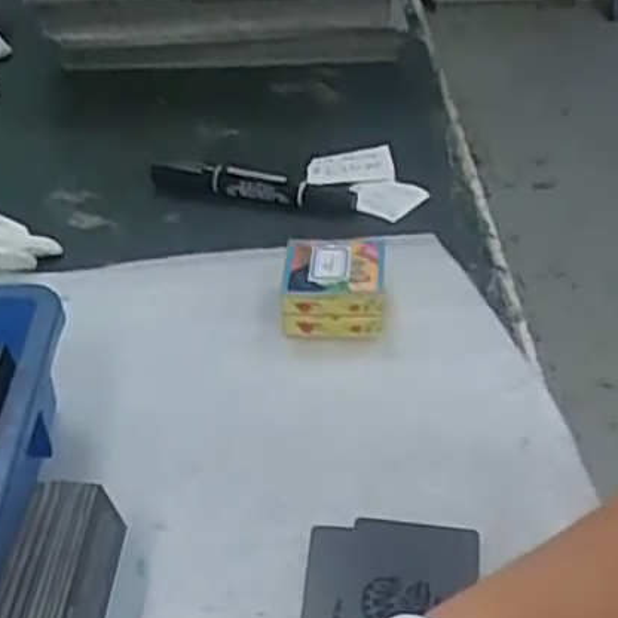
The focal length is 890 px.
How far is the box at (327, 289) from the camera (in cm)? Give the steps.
Edges: (282, 289), (384, 289)
True span ≈ 5.8 cm
Span in the image = 384 - 282 = 102 px
Distance from the camera = focal length × true span / span in the image = 890 × 5.8 / 102 = 50.6 cm
